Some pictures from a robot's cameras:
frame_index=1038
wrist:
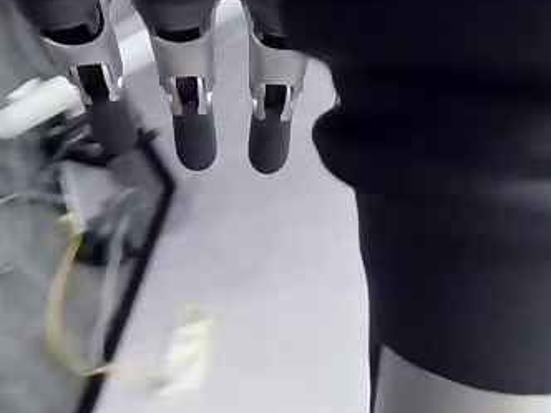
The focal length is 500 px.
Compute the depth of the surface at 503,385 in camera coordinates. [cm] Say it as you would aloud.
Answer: Seven centimetres.
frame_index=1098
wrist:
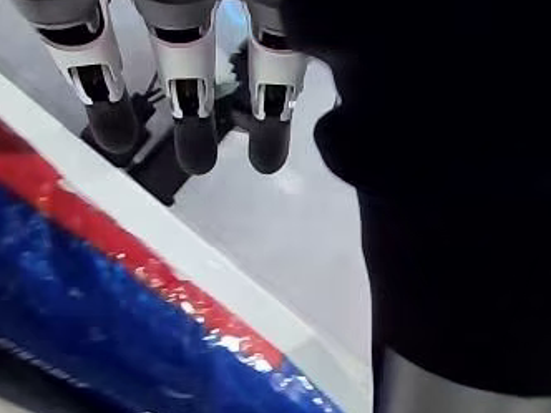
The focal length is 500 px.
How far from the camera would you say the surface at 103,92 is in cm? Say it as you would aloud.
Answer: Seventeen centimetres.
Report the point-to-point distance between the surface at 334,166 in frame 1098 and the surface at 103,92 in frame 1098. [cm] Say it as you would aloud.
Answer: Thirteen centimetres.
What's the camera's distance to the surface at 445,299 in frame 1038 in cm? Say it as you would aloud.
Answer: Six centimetres.
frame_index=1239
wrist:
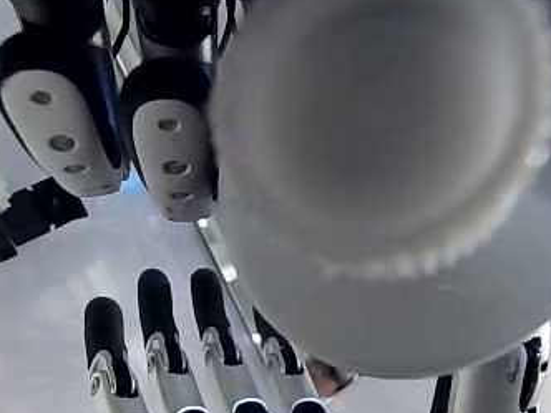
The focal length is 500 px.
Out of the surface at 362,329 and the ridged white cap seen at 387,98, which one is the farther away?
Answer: The surface at 362,329.
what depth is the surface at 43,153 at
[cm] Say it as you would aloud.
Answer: Eleven centimetres.
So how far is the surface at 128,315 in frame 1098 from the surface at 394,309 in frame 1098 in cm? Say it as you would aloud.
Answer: Six centimetres.
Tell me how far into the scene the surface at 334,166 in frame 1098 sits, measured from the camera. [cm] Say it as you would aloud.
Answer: Seven centimetres.
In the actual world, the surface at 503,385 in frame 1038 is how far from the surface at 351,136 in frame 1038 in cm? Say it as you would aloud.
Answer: Four centimetres.
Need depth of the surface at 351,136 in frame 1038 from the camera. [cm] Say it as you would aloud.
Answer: Seven centimetres.
